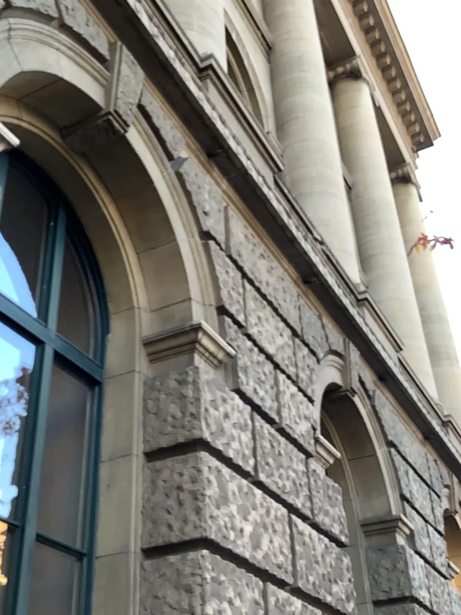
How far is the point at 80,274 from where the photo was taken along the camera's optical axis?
15.2ft

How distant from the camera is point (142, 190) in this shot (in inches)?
186

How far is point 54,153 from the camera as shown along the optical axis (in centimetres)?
443

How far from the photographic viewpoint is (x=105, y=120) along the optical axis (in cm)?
446

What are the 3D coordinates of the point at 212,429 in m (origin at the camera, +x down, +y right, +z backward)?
(0.68, -0.11, -4.45)

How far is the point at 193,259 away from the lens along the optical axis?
4898 mm

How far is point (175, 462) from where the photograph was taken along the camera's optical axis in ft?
13.5

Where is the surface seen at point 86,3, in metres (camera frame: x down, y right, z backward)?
(-1.71, -0.80, -4.34)

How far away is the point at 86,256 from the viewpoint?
476cm

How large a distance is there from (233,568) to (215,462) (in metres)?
0.56

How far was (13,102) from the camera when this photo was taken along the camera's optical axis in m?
4.04

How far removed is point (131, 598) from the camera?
3822 millimetres

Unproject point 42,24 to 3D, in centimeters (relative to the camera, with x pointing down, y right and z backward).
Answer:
(-143, -95, -391)
